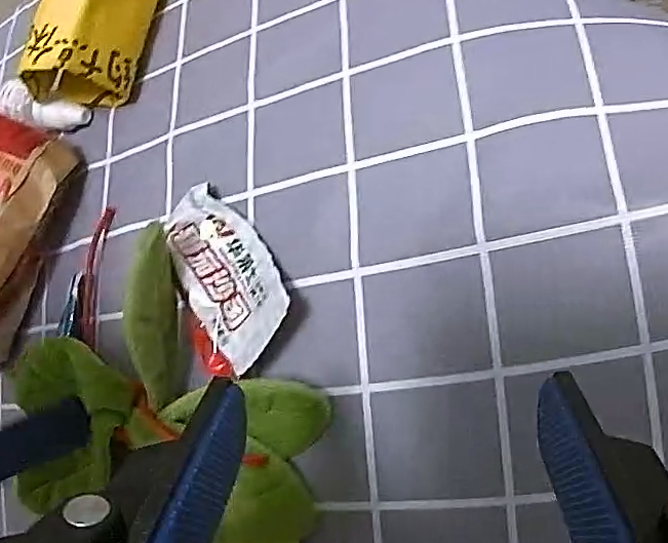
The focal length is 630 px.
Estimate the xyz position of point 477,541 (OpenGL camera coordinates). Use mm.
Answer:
(36, -71, -152)

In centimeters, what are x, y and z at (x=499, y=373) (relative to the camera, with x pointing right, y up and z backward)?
(4.2, -2.6, -15.8)

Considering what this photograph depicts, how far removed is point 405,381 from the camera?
0.559 feet

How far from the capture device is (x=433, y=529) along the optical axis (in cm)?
15.8

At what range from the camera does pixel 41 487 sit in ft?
0.685

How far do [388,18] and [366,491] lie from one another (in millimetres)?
147

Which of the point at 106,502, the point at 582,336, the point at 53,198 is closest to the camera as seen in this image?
the point at 106,502

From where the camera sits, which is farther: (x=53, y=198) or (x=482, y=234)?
(x=53, y=198)

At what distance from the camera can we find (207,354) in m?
0.198

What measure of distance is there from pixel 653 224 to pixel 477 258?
0.048 meters

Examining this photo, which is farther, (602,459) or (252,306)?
(252,306)

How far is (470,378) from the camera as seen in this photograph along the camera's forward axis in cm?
16.1

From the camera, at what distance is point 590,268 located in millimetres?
151

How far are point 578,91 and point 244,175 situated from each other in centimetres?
11.3

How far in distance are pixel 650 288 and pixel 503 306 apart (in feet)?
0.126

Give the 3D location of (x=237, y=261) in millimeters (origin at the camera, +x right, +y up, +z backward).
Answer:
(-31, 3, -201)

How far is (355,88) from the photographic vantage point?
0.198 m

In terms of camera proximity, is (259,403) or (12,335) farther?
(12,335)

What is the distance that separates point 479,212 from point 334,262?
0.152 feet

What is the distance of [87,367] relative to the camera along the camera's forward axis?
0.204 m

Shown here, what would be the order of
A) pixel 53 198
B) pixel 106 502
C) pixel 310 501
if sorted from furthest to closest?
pixel 53 198 → pixel 310 501 → pixel 106 502

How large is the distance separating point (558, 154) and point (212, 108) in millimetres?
129

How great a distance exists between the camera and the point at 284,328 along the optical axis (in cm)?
19.4
